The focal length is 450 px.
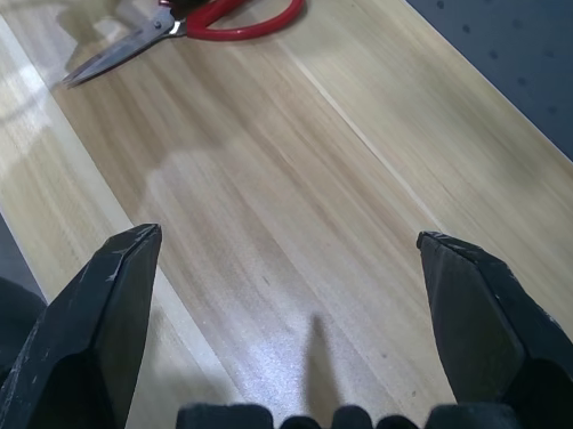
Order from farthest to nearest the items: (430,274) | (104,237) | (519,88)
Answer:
1. (519,88)
2. (104,237)
3. (430,274)

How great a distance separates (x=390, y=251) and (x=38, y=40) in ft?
0.801

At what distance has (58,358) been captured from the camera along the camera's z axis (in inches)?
2.76

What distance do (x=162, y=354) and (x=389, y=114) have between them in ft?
0.611

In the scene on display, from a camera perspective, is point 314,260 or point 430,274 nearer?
point 430,274

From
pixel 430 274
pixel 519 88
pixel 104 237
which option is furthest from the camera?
pixel 519 88

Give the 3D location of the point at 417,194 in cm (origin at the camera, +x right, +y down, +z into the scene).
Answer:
(7.2, -1.1, 25.5)

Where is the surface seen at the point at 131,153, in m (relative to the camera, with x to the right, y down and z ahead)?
(-0.086, -0.034, 0.244)

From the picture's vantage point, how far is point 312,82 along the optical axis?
0.279 m

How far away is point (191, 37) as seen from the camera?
28.2cm

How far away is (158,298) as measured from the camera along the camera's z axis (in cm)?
21.4

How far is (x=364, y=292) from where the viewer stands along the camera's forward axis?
22.9 centimetres

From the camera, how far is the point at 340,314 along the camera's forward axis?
0.223 m

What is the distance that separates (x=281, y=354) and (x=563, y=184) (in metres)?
0.190

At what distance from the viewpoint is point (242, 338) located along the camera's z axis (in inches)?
8.33

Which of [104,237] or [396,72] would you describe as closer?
[104,237]

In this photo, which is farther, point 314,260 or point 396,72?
point 396,72

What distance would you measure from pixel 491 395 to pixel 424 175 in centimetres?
18.7

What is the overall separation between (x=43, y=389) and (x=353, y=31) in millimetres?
288

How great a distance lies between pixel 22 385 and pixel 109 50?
0.807ft

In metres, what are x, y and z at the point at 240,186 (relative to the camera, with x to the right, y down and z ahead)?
(-0.025, -0.015, 0.244)

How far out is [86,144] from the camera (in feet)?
0.796

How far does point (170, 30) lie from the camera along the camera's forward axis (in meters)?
0.277
